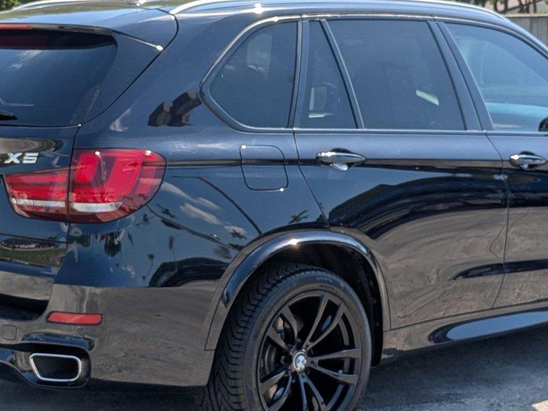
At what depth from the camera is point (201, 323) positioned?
4.39m

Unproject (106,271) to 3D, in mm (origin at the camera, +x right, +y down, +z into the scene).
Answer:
(-567, 223, 4209)

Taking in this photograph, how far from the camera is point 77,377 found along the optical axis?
4311 millimetres

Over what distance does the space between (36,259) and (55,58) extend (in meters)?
0.77

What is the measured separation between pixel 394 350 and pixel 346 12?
1.42 metres

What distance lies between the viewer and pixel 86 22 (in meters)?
4.58

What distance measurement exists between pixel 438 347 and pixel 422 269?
1.38 feet

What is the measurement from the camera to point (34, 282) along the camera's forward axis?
4290mm

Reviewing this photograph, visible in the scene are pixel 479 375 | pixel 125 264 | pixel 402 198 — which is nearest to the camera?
pixel 125 264

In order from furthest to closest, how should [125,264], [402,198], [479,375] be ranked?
[479,375]
[402,198]
[125,264]

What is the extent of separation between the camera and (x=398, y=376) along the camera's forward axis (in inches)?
236

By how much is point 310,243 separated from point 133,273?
0.76 meters

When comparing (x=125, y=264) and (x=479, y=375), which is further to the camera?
(x=479, y=375)

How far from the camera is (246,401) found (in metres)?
4.56

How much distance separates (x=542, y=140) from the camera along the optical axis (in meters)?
5.72

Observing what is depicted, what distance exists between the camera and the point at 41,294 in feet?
14.0

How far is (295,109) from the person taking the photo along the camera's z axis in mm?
4798

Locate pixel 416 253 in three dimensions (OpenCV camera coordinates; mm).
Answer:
(587, 200, 5103)

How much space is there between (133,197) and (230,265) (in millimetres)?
454

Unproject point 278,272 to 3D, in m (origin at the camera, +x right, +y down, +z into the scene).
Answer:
(0.02, 0.25, 4.65)

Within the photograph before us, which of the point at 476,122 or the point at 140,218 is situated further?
the point at 476,122

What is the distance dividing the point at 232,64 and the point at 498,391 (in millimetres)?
2128

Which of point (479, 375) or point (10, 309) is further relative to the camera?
point (479, 375)
